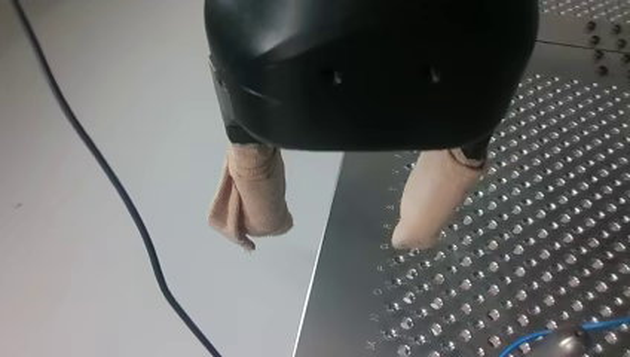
- what is distance of the surface at (8,119) to the camera
- about 45.5cm
- Based on this photo, what's the distance between the surface at (372,250) and the surface at (187,274)?
- about 14.5cm
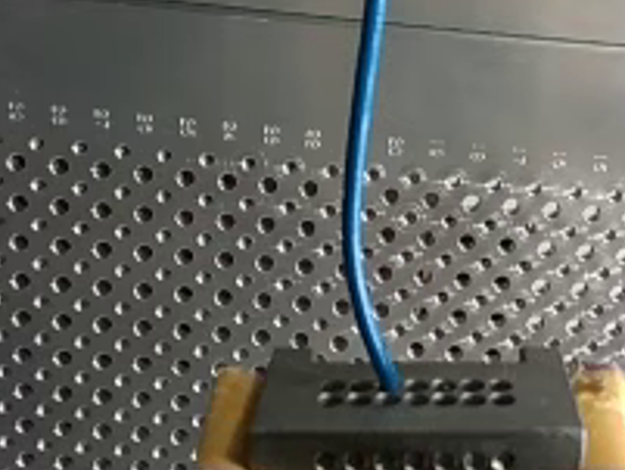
- what is distance of the surface at (480,210) to the camera
- about 46.1cm
- Based on this photo, what's the distance between the surface at (548,253) and the surface at (178,365)?
- about 20.2cm
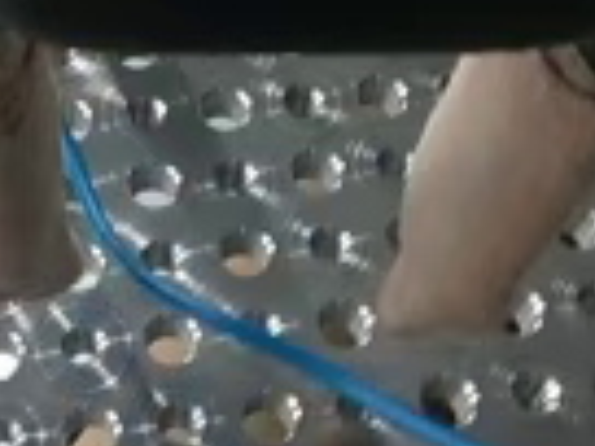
- what is distance of the surface at (540,356) to the camera
- about 22.0cm
- Based on this photo, what's the distance between the surface at (277,312) and the surface at (387,142)?
- about 3.9cm
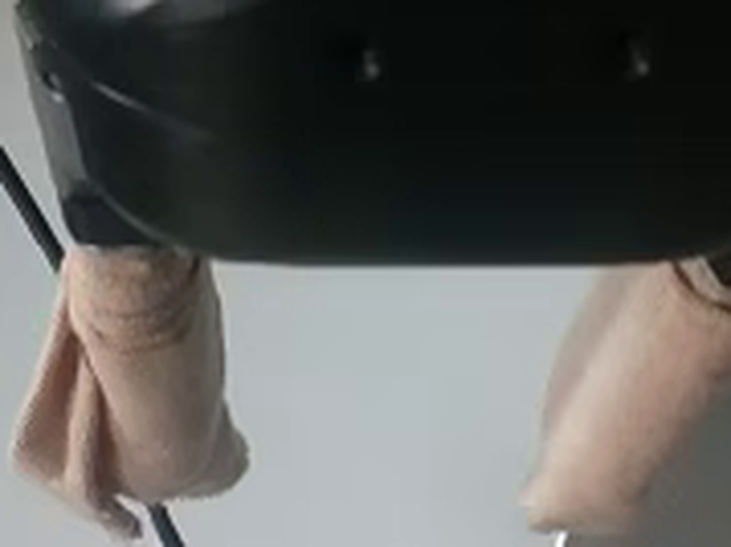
- what is distance of the surface at (398,467) to the camera
- about 95.6cm
- Based on this photo, what's the distance between the surface at (426,500) and the surface at (451,463)?
- about 3.7cm
